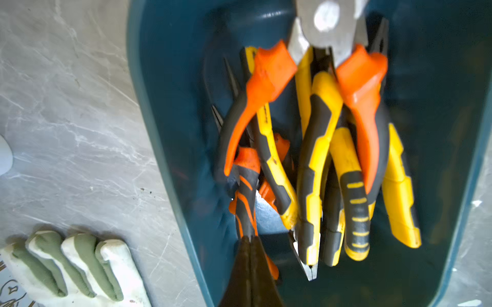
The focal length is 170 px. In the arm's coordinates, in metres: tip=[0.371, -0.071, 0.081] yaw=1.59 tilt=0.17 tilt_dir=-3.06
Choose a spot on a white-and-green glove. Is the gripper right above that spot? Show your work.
White-and-green glove: at (72, 272)
Going straight down, the gripper lands at: (248, 202)
Gap right in the image ≈ -0.199 m
Gap up in the image ≈ -0.106 m
Image right, in the arm's axes = (cos(yaw), sin(yaw)) = (cos(1.59), sin(1.59)) = (-0.019, 1.000)
Image up, in the arm's axes = (-sin(yaw), cos(yaw)) = (-1.000, -0.019)
Move = gap right × image right + gap up × image up = -0.199 × (-0.019, 1.000) + (-0.106) × (-1.000, -0.019) = (0.110, -0.197) m
Target = tip + move = (0.371, -0.071) + (0.110, -0.197) = (0.481, -0.268) m
Length of the move = √(0.110² + (-0.197)²) = 0.226 m
Lined up (within 0.02 m)? 0.226 ≥ 0.02, so no
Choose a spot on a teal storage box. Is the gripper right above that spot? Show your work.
Teal storage box: at (446, 33)
Going straight down, the gripper lands at: (248, 202)
Gap right in the image ≈ 0.103 m
Gap up in the image ≈ 0.103 m
Image right, in the arm's axes = (cos(yaw), sin(yaw)) = (cos(1.59), sin(1.59)) = (-0.019, 1.000)
Image up, in the arm's axes = (-sin(yaw), cos(yaw)) = (-1.000, -0.019)
Move = gap right × image right + gap up × image up = 0.103 × (-0.019, 1.000) + 0.103 × (-1.000, -0.019) = (-0.105, 0.101) m
Target = tip + move = (0.371, -0.071) + (-0.105, 0.101) = (0.266, 0.030) m
Length of the move = √((-0.105)² + 0.101²) = 0.146 m
Lined up (within 0.02 m)? 0.146 ≥ 0.02, so no
